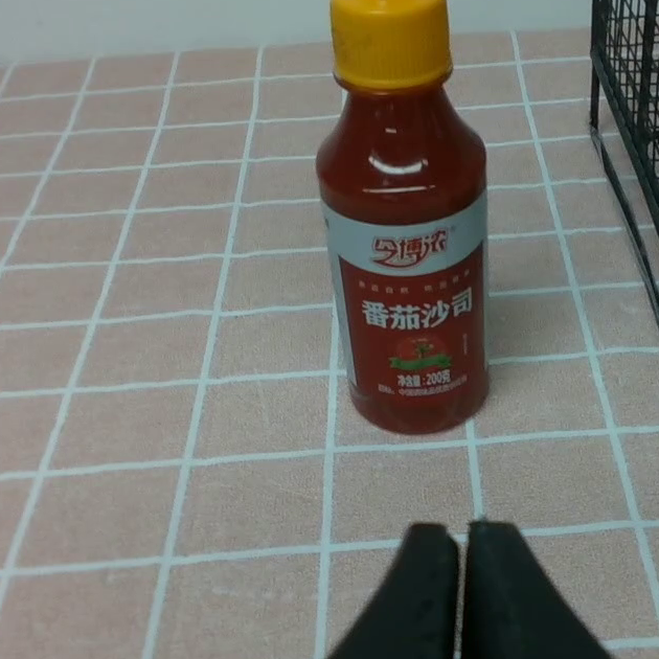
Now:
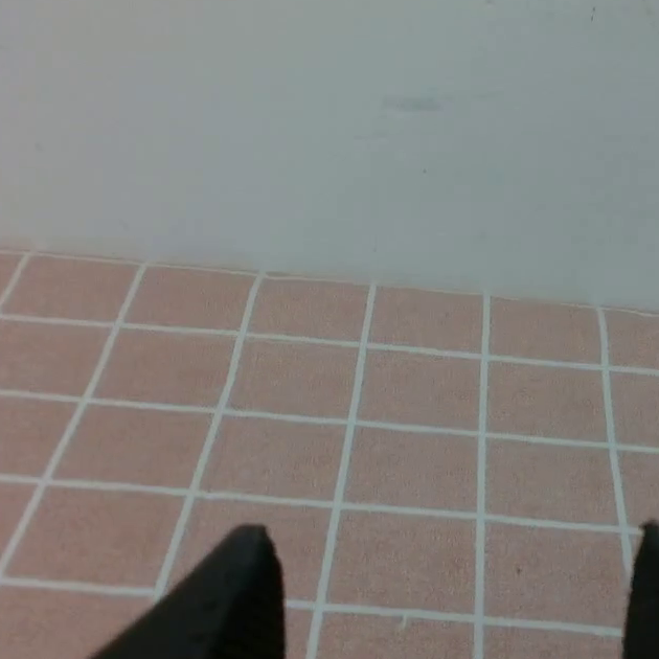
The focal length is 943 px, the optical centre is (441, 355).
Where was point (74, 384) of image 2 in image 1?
[149, 120]
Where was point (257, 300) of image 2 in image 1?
[263, 62]
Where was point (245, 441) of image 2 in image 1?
[273, 132]
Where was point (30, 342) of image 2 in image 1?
[112, 103]
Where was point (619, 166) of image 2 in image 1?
out of view
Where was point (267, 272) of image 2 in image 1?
[266, 46]
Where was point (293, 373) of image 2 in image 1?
[297, 96]
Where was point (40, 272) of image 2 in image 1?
[105, 67]
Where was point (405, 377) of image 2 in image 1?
hidden
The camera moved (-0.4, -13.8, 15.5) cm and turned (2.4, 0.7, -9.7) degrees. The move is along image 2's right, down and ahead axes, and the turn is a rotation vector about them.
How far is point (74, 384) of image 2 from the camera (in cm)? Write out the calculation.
Match in image 1: (149, 120)
Lens distortion: small
Corrected for the turn = (149, 120) rotated by (-2.4, -0.7, 9.7) degrees = (180, 114)
Parallax in y = 114 − 384 = -270 px
Pixels from centre = 114 − 355 = -241 px
Depth = (focal length × move down − pixels from centre × move ahead) ÷ parallax = (943 × (-13.8) − (-241) × 15.5) ÷ (-270) = (-13013.4 − (-3735.5)) ÷ (-270) = -9277.9 ÷ (-270) = 34.4 cm
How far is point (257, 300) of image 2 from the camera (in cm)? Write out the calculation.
Match in image 1: (263, 62)
Lens distortion: small
Corrected for the turn = (263, 62) rotated by (-2.4, -0.7, 9.7) degrees = (302, 78)
Parallax in y = 78 − 300 = -222 px
Pixels from centre = 78 − 355 = -277 px
Depth = (focal length × move down − pixels from centre × move ahead) ÷ parallax = (943 × (-13.8) − (-277) × 15.5) ÷ (-222) = (-13013.4 − (-4293.5)) ÷ (-222) = -8719.9 ÷ (-222) = 39.3 cm
